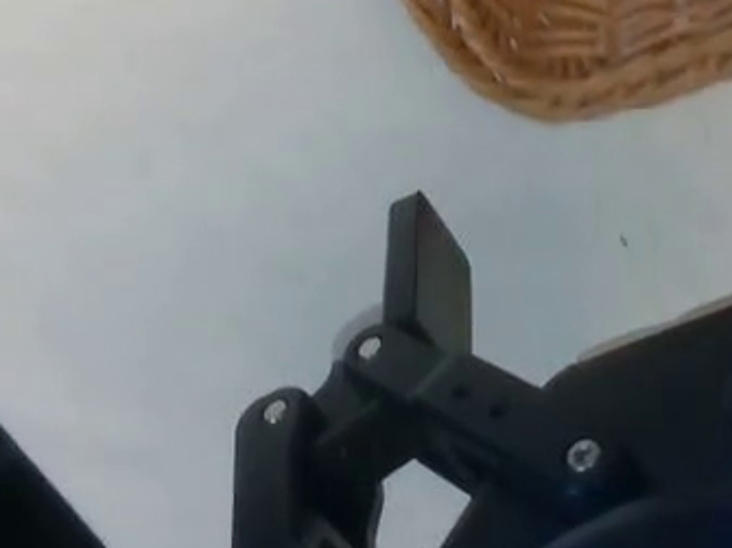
Query: Could you check if pixel (x=92, y=433) is closer to the camera than 56 in? Return a boolean.
Result: true
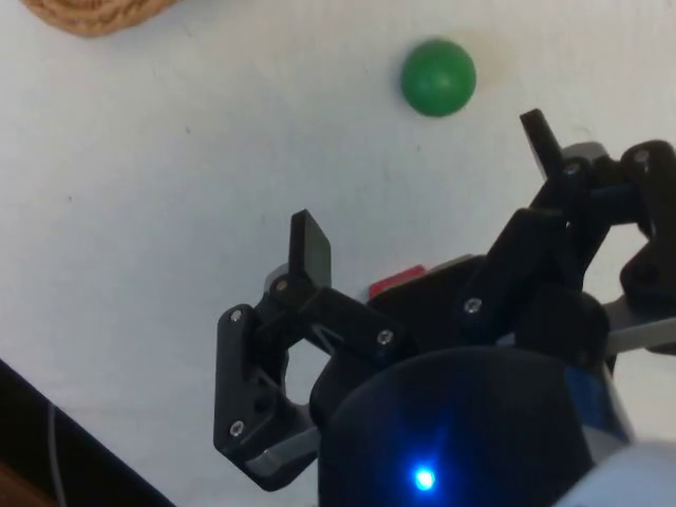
Query: Could you check if the green ball near (x=437, y=75) is closer to the camera than 30 in? Return a boolean.
Result: true
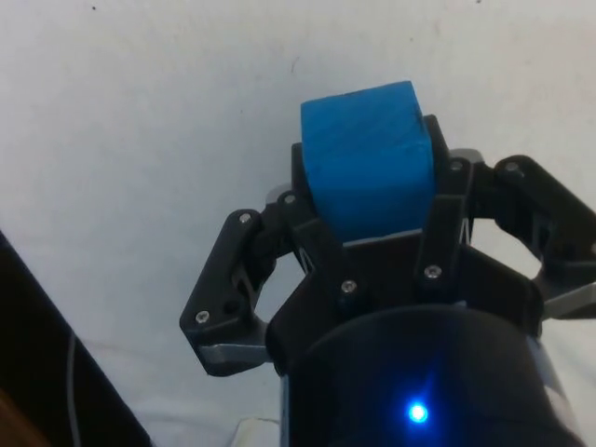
Query: Could you check if pixel (x=54, y=240) is closer to the camera than 50 in? Return a boolean.
Result: true
